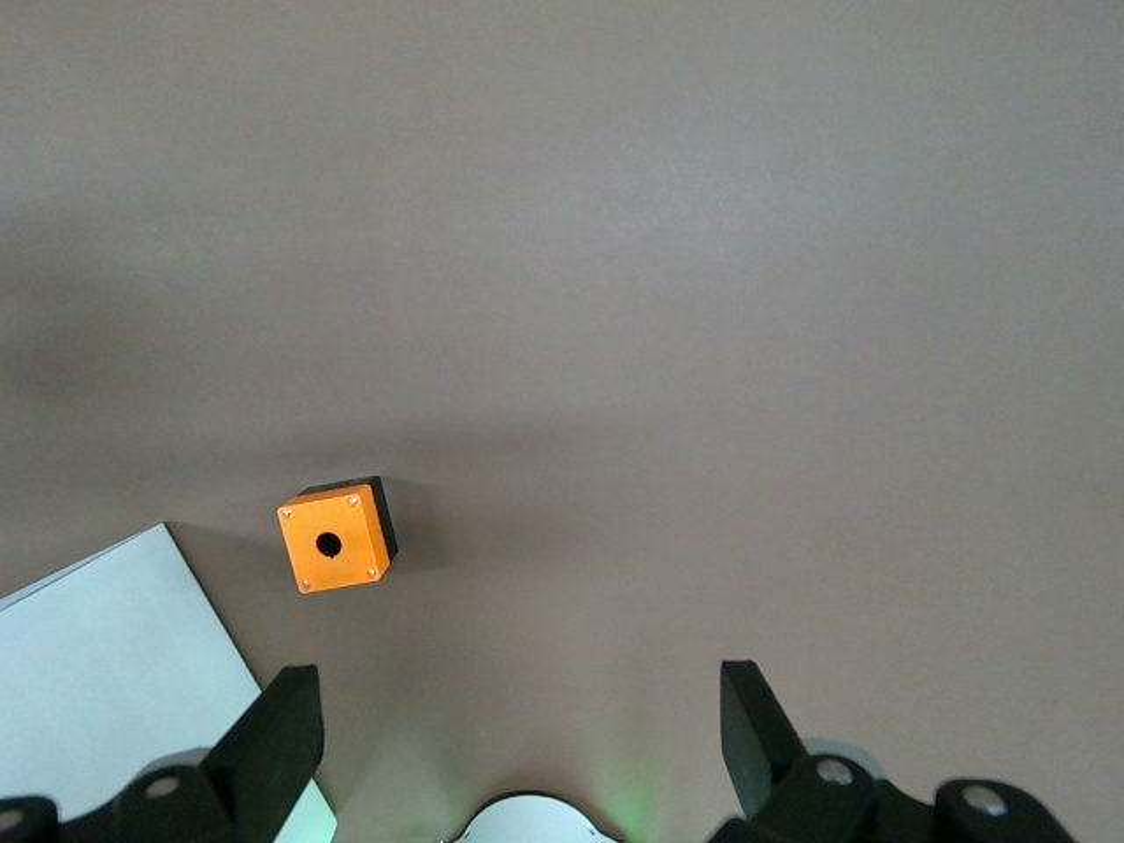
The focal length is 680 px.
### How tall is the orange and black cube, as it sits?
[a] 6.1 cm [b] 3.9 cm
a

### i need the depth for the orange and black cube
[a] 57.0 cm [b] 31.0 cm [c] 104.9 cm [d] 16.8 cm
a

